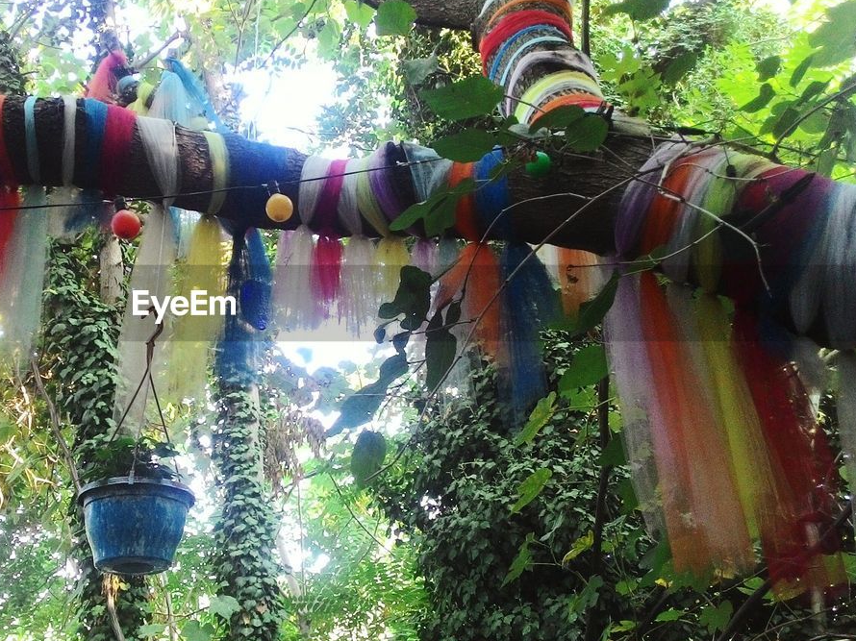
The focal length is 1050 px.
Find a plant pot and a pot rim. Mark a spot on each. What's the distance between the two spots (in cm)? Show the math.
Plant pot: at (135, 522), depth ~ 190.1 cm
Pot rim: at (135, 481), depth ~ 190.2 cm
Difference across the image ~ 7.3 cm
Depth difference = 190.2 - 190.1 = 0.1 cm
Total distance = sqrt(difference across the image**2 + depth difference**2) = sqrt(7.3**2 + 0.1**2) = 7.3 cm
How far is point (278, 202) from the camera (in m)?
1.092
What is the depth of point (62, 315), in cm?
266.5
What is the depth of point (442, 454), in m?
2.769
